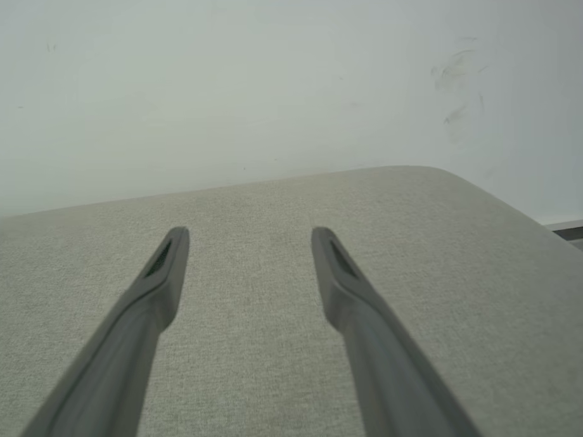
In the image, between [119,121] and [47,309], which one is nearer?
[47,309]

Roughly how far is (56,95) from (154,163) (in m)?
0.220

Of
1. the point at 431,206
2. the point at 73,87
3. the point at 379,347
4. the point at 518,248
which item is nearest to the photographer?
the point at 379,347

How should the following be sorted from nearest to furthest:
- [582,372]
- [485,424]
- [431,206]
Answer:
1. [485,424]
2. [582,372]
3. [431,206]

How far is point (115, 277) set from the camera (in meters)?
0.293

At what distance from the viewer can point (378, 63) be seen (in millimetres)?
599

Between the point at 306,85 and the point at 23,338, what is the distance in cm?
56.8

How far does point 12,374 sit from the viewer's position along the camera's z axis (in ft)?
0.680

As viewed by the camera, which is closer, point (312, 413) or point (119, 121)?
point (312, 413)

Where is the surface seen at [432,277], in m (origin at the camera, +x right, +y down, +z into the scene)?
(0.123, 0.052, 0.295)

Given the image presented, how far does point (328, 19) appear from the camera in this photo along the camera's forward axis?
55.1 cm

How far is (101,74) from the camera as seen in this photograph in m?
0.526

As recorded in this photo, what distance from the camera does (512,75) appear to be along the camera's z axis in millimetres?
648

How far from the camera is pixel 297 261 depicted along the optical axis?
1.018 feet

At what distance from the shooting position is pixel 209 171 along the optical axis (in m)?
0.642

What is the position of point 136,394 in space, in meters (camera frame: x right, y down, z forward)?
(-0.034, 0.039, 0.064)

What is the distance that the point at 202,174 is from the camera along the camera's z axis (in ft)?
2.108

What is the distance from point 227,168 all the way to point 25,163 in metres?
0.430

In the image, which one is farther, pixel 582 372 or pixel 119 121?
pixel 119 121

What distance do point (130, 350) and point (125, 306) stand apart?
1.2 centimetres

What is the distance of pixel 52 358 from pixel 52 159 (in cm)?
53.1

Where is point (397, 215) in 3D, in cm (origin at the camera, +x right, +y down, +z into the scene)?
(12.1, -0.4, 38.3)

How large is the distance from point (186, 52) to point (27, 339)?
0.505 metres
